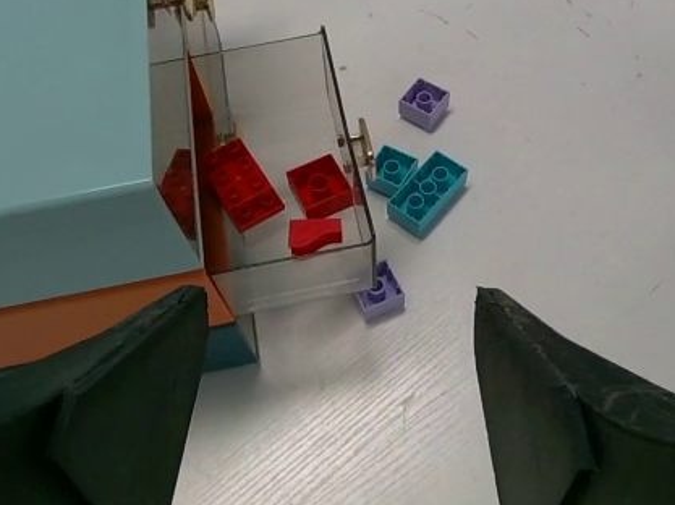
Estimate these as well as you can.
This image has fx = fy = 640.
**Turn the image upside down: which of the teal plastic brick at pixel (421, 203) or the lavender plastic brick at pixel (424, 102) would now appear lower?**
The lavender plastic brick

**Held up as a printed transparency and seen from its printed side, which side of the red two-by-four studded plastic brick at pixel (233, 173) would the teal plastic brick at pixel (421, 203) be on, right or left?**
Right

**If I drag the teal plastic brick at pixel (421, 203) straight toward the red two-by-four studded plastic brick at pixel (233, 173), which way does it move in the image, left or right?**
Left

